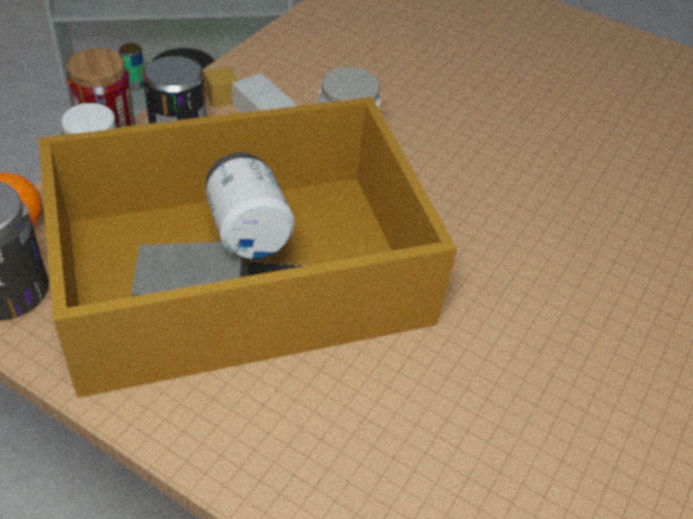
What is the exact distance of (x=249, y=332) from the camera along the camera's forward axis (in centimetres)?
76.2

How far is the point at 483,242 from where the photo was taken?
949mm

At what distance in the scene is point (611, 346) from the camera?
85.3 cm

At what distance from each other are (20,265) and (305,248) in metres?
0.311

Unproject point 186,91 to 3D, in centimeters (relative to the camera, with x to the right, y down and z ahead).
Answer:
(-19.2, -20.3, 94.1)

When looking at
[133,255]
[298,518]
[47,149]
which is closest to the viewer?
[298,518]

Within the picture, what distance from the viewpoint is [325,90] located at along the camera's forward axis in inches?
37.41

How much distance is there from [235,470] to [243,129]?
389mm

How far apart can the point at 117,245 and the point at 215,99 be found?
0.292 metres

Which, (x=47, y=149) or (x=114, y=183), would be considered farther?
(x=114, y=183)

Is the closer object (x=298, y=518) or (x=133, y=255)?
(x=298, y=518)

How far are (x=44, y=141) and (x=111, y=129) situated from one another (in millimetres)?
71

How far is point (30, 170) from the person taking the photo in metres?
2.024

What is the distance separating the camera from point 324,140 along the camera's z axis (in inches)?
37.17

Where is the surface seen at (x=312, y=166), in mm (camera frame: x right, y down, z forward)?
(-42, -115, 969)

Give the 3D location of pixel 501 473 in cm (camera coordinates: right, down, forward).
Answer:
(14.5, 20.1, 73.6)

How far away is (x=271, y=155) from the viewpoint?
936mm

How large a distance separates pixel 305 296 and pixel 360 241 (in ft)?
0.649

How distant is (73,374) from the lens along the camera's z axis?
2.382 ft

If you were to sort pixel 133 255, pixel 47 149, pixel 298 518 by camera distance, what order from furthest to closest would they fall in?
1. pixel 133 255
2. pixel 47 149
3. pixel 298 518

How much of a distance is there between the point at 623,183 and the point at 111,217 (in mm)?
661

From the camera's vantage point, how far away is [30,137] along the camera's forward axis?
2114 millimetres
